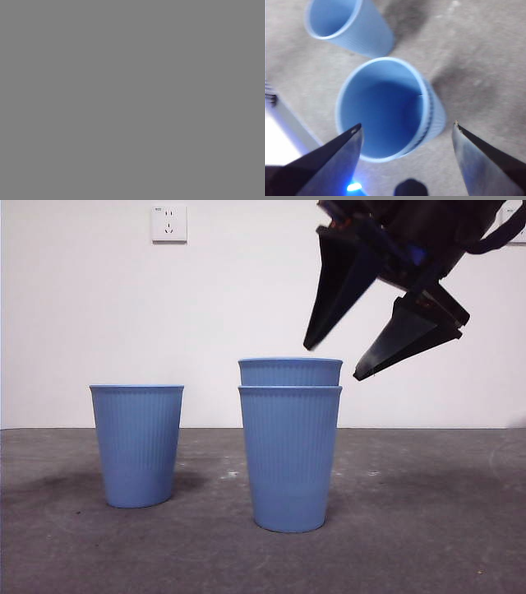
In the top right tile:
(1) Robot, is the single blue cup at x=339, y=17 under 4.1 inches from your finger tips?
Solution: no
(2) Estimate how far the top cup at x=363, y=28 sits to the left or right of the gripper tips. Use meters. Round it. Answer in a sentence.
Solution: Measured sideways from the fingers, the position of the top cup at x=363, y=28 is 0.05 meters to the left.
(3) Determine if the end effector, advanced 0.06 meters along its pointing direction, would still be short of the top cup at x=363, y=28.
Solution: yes
